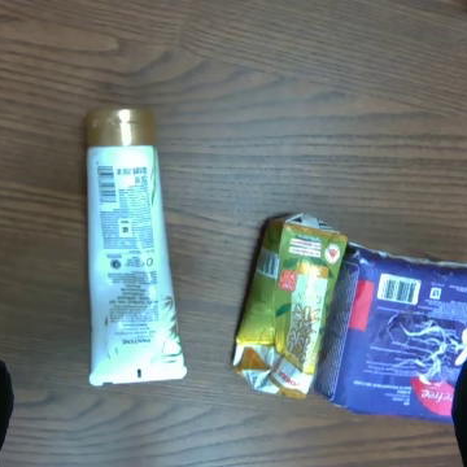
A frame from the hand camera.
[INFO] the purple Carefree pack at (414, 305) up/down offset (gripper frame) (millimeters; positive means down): 115
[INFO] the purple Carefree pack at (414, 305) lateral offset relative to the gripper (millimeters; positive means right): 144
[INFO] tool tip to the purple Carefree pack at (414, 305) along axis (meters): 0.191
